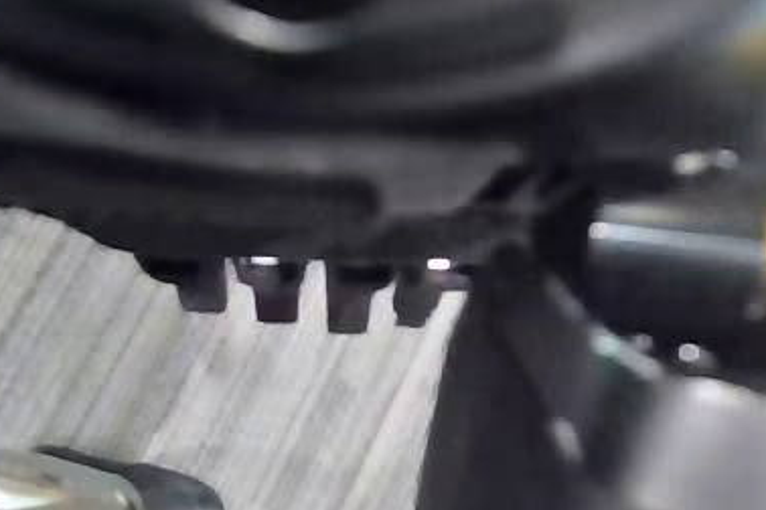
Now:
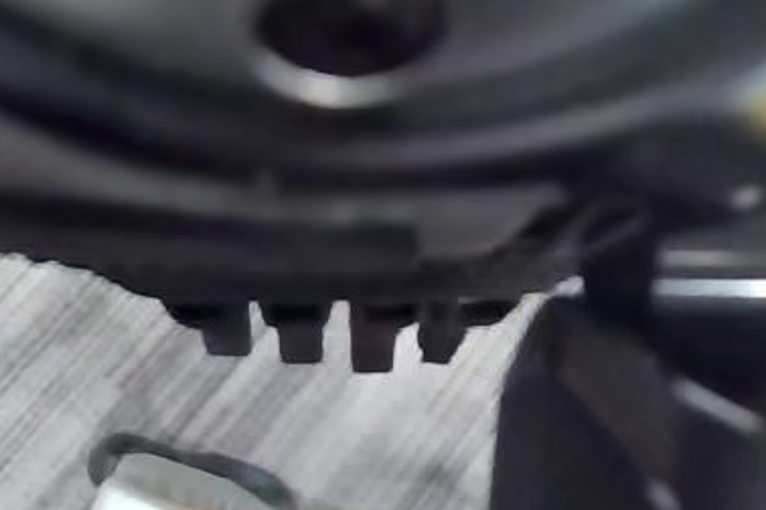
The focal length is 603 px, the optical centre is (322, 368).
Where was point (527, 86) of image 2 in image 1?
moved
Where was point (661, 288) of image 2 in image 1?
moved
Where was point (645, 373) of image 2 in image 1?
on the gripper
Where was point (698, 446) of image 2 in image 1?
on the gripper
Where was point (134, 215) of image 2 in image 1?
on the gripper
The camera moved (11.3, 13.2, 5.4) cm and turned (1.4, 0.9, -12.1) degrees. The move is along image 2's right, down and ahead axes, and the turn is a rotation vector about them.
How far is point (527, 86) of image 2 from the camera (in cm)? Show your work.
Same point in image 1: it moved, so can't triangulate
Estimated depth ≈ 4.0 cm
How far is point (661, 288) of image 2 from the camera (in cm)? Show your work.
Same point in image 1: it moved, so can't triangulate
Estimated depth ≈ 4.5 cm
